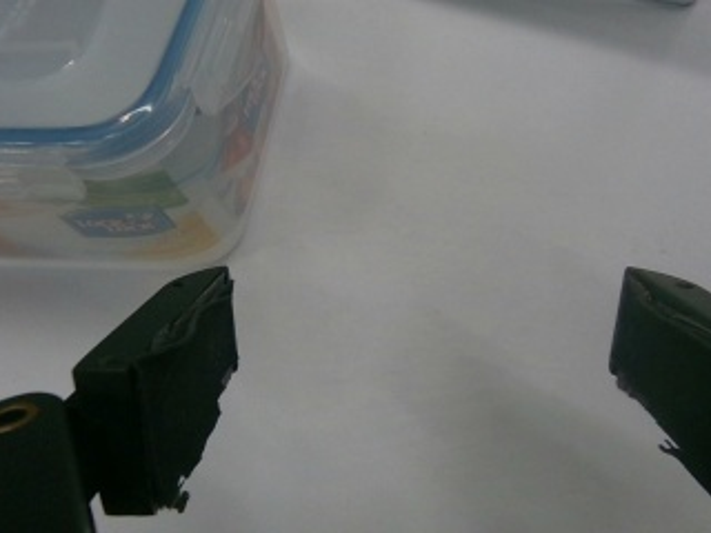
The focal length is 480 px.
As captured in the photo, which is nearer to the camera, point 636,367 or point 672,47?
point 636,367

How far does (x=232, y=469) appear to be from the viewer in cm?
14.5

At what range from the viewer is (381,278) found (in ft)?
0.55

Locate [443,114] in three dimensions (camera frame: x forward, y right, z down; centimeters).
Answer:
(19.8, 3.7, -6.3)

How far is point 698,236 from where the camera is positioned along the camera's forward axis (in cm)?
16.2

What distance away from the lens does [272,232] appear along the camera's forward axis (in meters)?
0.18

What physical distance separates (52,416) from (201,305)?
0.03 meters

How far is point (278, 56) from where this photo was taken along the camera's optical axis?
216 mm

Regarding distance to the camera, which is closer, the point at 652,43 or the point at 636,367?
the point at 636,367

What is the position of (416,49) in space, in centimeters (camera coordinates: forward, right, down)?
(21.7, 2.8, -9.8)

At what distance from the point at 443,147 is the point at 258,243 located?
8.1 centimetres

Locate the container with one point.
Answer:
[101,134]

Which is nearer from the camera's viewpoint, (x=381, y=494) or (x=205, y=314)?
(x=205, y=314)

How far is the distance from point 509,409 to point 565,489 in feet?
0.08

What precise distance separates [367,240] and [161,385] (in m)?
0.11

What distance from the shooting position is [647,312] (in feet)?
0.26

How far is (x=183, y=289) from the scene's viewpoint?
0.09m

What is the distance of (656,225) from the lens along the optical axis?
16.5cm
